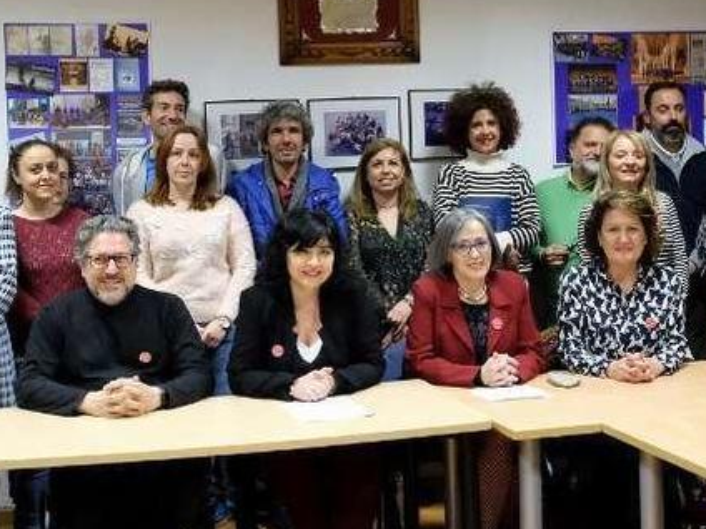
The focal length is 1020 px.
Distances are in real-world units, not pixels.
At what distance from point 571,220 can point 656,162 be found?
0.76 metres

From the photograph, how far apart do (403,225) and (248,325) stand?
96 centimetres

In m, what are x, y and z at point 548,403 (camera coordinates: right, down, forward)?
(0.55, 0.39, 2.90)

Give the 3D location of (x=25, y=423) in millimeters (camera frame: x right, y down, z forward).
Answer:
(-878, 426, 2742)

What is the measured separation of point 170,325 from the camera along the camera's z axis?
10.2ft

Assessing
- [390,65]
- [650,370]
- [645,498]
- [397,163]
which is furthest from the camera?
[390,65]

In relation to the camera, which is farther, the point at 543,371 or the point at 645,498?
the point at 543,371

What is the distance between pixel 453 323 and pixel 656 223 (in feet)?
2.42

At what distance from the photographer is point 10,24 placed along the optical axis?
449 centimetres

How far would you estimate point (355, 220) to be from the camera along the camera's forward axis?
12.9 feet

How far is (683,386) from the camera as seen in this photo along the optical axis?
3.04m

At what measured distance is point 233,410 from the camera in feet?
9.46

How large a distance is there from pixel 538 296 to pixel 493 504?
130 centimetres

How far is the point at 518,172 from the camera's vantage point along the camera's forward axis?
4195 mm

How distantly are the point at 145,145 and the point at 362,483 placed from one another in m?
2.20

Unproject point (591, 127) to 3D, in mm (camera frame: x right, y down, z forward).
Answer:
(977, -563, 4173)

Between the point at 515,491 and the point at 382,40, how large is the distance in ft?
7.88

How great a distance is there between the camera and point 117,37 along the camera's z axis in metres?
4.58

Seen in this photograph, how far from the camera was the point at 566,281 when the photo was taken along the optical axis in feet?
11.3

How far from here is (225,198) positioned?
3811 millimetres

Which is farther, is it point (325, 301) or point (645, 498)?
point (325, 301)

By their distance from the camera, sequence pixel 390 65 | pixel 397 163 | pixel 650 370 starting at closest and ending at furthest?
pixel 650 370 < pixel 397 163 < pixel 390 65
